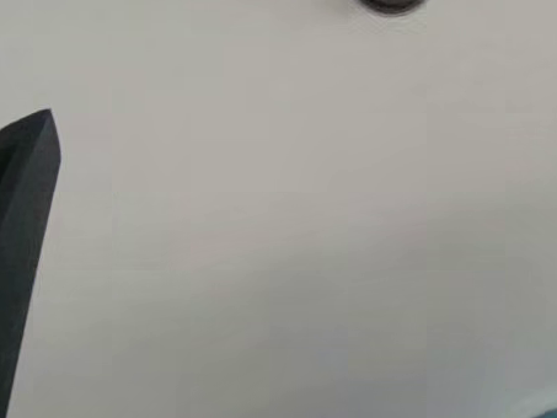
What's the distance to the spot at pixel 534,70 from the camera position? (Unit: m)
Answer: Roughly 0.308 meters.
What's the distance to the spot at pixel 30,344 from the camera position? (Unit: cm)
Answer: Roughly 29.4 centimeters.
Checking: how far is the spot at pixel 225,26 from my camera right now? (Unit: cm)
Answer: Roughly 30.1 centimeters.
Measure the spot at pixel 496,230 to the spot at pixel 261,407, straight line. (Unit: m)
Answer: Roughly 0.112 meters.
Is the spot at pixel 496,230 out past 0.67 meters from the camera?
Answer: Nope.
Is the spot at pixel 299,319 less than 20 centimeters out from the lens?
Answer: Nope.
